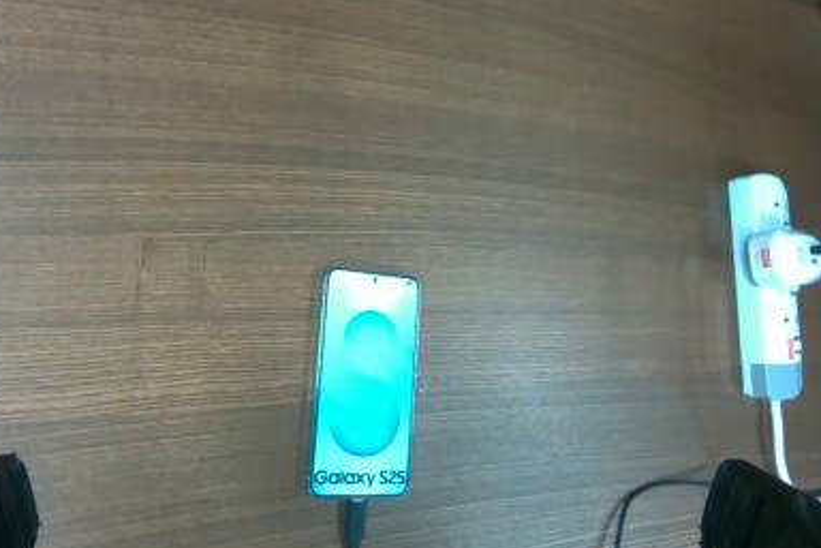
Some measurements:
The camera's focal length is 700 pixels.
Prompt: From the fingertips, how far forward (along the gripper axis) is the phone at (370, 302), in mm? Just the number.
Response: 329

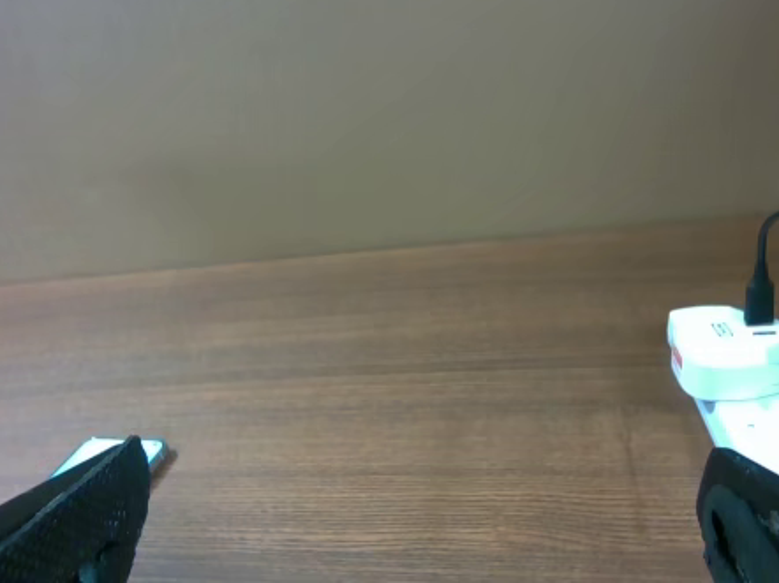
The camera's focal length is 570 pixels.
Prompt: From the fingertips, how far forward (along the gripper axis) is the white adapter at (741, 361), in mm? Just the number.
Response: 186

